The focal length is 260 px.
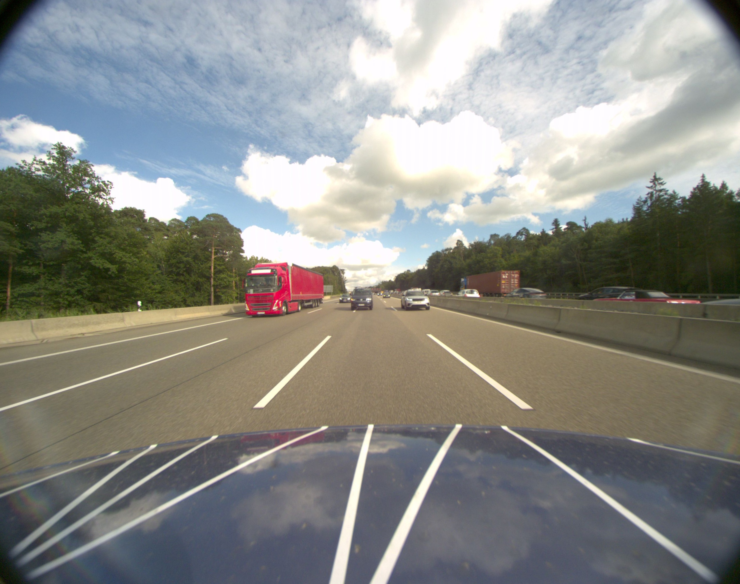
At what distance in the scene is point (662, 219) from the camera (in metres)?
46.8

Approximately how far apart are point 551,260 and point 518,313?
63781 millimetres

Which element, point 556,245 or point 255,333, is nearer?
point 255,333

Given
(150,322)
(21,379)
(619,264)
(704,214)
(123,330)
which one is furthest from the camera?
(619,264)

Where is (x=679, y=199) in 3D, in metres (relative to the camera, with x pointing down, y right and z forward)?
(-16.38, 53.09, 44.71)

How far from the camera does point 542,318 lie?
391 inches

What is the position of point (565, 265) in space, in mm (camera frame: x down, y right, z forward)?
(-7071, 47066, 62986)

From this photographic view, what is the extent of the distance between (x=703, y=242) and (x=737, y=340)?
54.1 meters

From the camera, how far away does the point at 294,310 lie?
842 inches

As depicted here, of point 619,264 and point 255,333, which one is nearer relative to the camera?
point 255,333

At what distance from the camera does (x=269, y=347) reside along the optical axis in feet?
27.0

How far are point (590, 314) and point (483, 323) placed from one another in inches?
189

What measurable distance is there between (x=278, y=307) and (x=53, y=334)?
9.89 metres

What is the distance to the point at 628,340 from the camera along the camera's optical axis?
6.51 meters

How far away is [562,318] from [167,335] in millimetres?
15929

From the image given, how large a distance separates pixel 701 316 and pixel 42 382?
14618 mm

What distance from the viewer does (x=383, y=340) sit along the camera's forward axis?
29.4 ft

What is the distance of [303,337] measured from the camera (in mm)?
9973

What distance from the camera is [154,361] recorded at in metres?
6.93

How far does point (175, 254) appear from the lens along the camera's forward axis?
56.6m

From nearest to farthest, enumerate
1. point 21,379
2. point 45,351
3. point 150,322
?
point 21,379 → point 45,351 → point 150,322

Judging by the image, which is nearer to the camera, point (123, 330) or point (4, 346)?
point (4, 346)

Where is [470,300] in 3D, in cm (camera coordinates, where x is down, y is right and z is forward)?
(41, 787, 2061)
